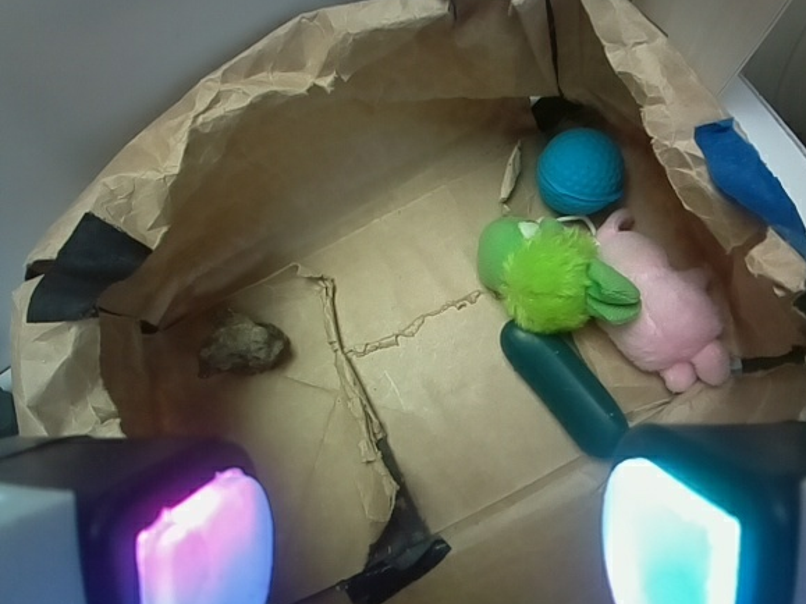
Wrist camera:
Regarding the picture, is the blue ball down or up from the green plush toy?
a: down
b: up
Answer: b
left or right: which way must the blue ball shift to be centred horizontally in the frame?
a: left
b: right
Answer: a
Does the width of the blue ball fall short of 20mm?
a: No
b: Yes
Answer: a
